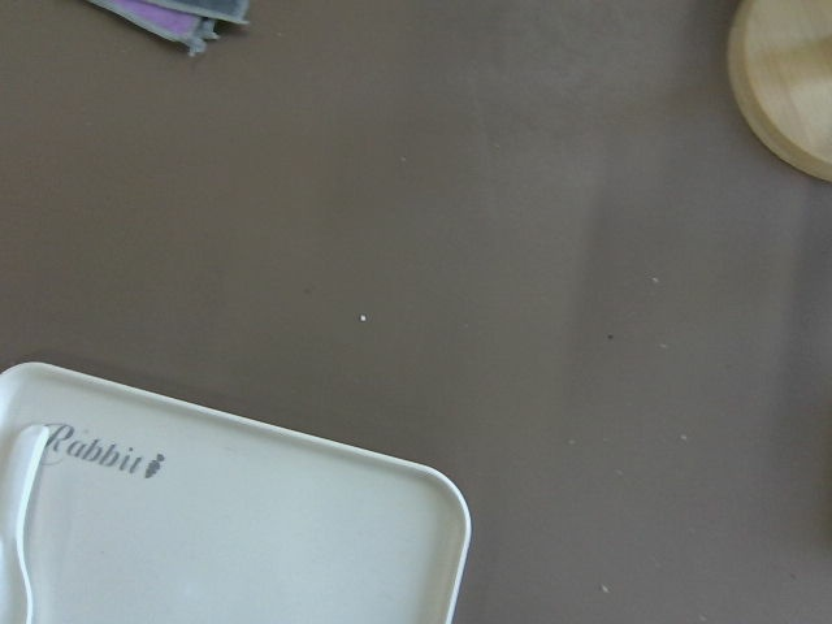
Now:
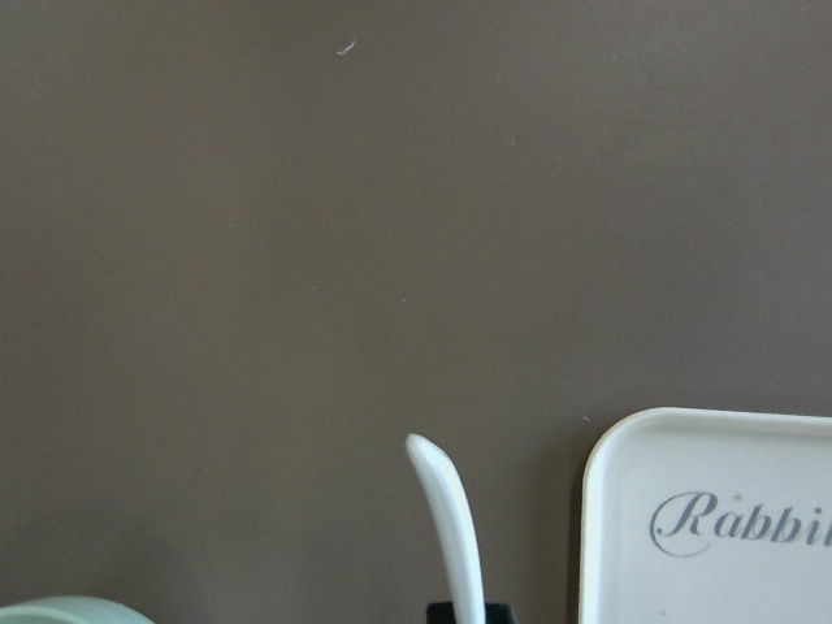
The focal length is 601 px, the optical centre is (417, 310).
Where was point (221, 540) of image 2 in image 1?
out of view
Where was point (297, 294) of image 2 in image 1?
out of view
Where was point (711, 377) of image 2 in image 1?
[100, 347]
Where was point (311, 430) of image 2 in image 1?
out of view
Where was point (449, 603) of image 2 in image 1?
out of view
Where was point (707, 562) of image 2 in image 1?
[56, 472]
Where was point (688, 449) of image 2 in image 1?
[66, 391]
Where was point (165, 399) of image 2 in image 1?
out of view
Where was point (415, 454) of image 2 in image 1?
out of view
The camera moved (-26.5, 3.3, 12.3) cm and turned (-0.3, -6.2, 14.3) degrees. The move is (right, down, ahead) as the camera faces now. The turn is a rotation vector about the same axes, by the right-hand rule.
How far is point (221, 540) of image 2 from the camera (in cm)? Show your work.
Same point in image 1: out of view, so can't triangulate
Depth by eye ≈ 28.9 cm
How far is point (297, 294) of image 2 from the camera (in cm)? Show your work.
Same point in image 1: out of view, so can't triangulate
Depth by eye ≈ 28.9 cm
